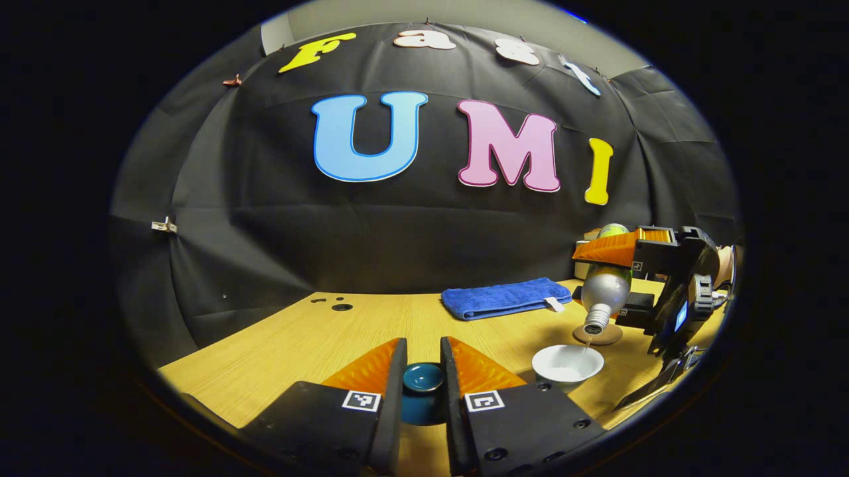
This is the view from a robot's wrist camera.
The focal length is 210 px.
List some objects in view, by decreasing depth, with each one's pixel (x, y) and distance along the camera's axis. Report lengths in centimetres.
pink letter M: [489, 130], 52.5 cm
blue letter U: [335, 156], 49.6 cm
blue towel: [471, 304], 46.8 cm

